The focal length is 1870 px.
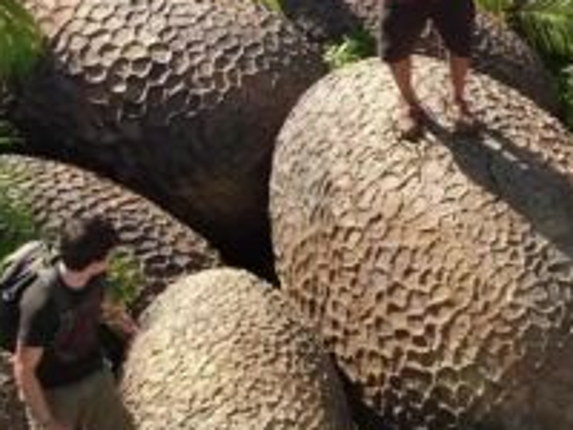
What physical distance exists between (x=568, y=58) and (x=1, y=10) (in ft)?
10.3

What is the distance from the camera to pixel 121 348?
7563 mm

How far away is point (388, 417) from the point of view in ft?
24.1

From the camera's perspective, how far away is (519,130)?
25.2 feet

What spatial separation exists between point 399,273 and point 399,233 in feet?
0.55

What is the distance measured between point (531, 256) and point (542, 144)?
2.20ft

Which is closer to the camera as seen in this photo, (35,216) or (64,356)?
(64,356)

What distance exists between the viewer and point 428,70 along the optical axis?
7992 mm

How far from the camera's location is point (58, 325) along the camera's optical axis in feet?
19.5

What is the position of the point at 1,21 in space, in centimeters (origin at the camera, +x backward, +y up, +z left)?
(-782, 81, 119)

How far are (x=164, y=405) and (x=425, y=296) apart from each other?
43.0 inches

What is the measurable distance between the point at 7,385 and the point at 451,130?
6.76ft

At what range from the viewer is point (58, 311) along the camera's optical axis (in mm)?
5907

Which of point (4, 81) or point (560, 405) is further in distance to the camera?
point (4, 81)

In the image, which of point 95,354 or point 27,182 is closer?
point 95,354

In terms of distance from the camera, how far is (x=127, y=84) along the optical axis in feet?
27.5

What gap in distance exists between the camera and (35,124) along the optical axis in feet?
27.9

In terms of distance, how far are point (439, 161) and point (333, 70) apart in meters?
1.20

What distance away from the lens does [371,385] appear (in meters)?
7.37

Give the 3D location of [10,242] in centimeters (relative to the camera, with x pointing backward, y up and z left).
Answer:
(-772, -11, 113)

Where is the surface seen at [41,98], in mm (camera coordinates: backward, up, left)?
(-8501, 527, 1109)
